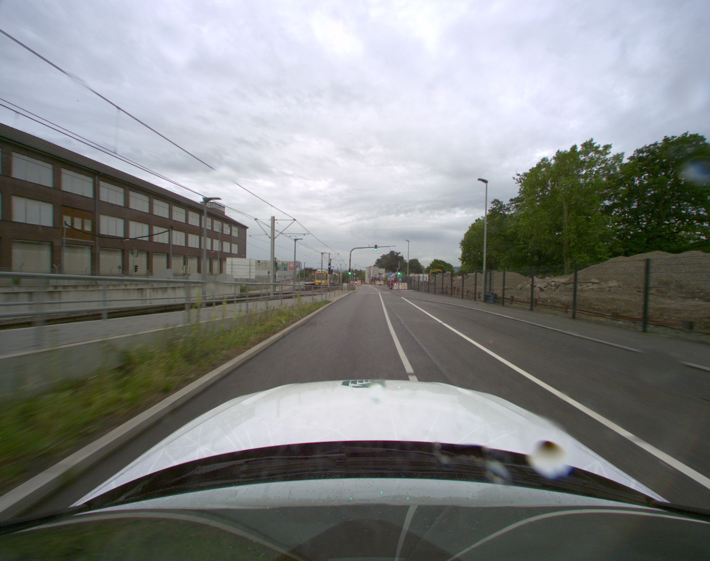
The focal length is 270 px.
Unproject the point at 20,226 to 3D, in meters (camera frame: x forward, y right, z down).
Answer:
(27.47, -35.07, -5.34)

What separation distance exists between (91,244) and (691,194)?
7829cm

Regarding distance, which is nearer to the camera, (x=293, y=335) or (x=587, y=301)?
(x=293, y=335)

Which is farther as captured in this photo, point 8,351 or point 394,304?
point 394,304

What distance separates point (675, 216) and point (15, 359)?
5864cm

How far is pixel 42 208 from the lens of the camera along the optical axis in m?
29.3

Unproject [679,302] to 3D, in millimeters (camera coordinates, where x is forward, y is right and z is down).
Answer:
(18964, 22780, 1688)

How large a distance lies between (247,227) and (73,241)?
4447 centimetres

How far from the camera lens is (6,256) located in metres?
26.5

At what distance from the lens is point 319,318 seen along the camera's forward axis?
1059cm

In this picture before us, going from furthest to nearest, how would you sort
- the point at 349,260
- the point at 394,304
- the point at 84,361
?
the point at 349,260 → the point at 394,304 → the point at 84,361

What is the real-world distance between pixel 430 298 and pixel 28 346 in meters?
19.9

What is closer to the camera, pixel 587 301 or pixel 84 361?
pixel 84 361

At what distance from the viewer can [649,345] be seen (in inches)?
233

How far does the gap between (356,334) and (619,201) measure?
60.6m

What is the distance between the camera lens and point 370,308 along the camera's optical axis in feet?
47.8

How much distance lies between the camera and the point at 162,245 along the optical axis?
45465mm

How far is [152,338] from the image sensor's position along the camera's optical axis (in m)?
4.55

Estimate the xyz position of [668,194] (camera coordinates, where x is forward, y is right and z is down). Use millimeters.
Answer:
(45034, 52278, -14127)

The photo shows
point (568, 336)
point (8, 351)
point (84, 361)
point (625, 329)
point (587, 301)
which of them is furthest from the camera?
point (587, 301)

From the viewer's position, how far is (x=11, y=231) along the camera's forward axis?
2691cm

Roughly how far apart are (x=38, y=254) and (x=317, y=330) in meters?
40.3

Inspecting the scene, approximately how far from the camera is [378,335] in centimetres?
725
